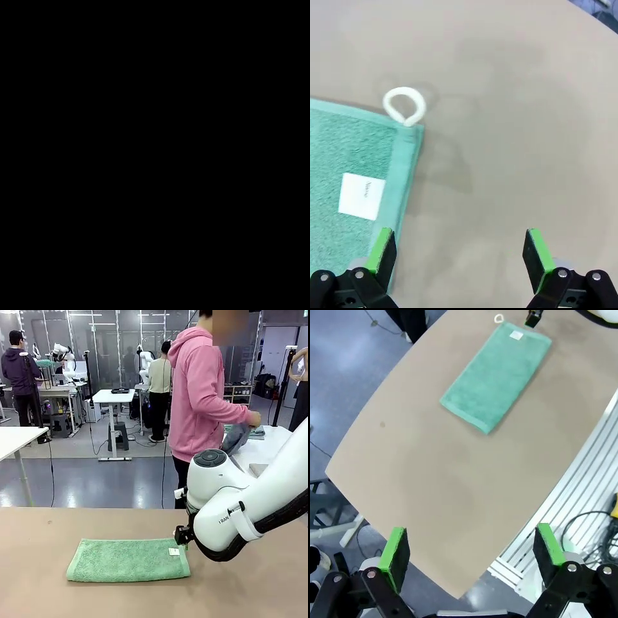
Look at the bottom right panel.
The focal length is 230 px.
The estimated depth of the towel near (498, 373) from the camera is 24.5 in.
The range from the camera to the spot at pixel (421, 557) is 24.2 in.
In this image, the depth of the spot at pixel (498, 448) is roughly 23.8 in.
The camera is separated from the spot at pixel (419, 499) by 24.8 in.
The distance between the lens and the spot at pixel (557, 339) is 23.6 in.
